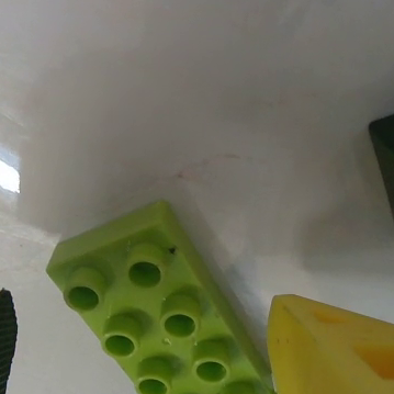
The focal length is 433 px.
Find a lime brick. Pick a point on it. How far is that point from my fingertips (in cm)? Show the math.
Where the fingertips would meet: at (140, 312), depth: about 9.4 cm
Lime brick: at (164, 334), depth: about 10.3 cm
Ahead = object depth - fingertip depth = 10.3 - 9.4 = 0.9 cm
Right of the fingertips: about 0.6 cm
Down from the fingertips: about 0.8 cm
Straight-line distance = sqrt(ahead^2 + right^2 + down^2) = sqrt(0.9^2 + 0.6^2 + 0.8^2) = 1.3 cm
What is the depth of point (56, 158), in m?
0.098
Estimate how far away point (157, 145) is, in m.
0.094
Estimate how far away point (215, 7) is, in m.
0.081
